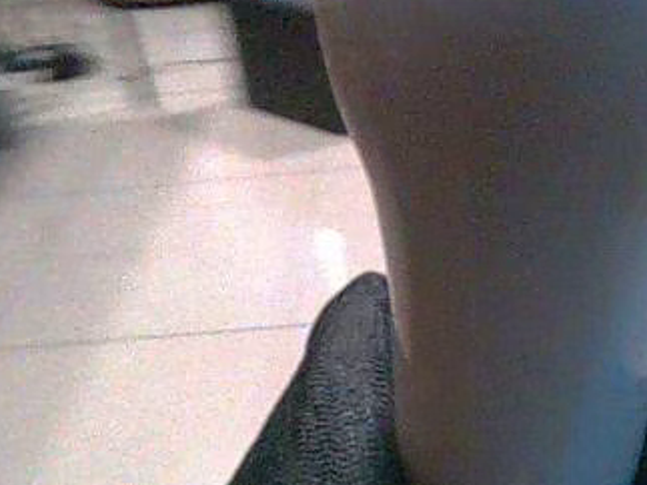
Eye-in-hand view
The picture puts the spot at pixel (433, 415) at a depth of 6 cm.
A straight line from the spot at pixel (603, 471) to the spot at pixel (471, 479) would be 1 cm long.
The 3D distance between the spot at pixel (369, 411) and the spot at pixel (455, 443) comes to 1 cm.
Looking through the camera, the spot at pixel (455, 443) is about 6 cm away.
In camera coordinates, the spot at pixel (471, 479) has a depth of 6 cm.
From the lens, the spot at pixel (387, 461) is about 6 cm away.
